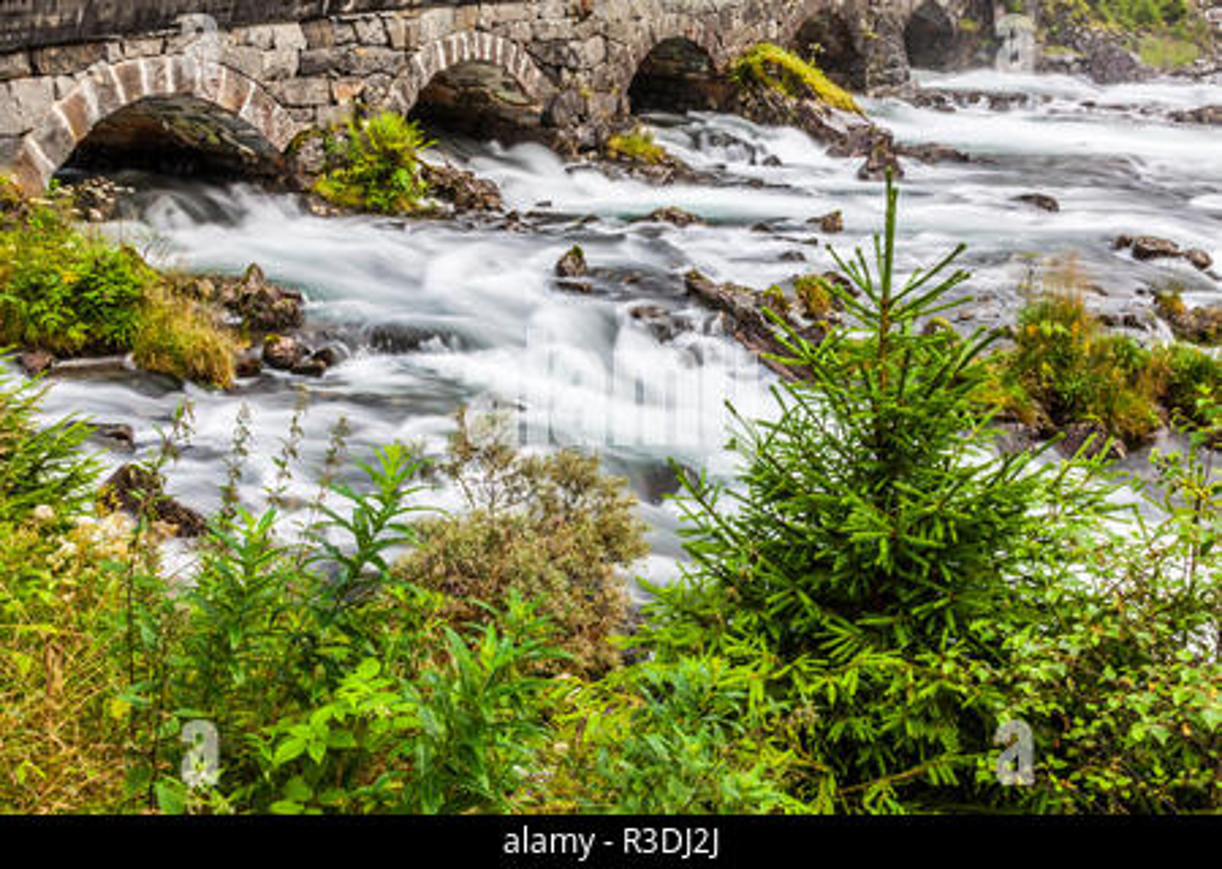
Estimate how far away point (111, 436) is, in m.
6.15
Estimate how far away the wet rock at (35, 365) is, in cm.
694.3
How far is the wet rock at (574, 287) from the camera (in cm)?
936.7
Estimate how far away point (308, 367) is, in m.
7.66
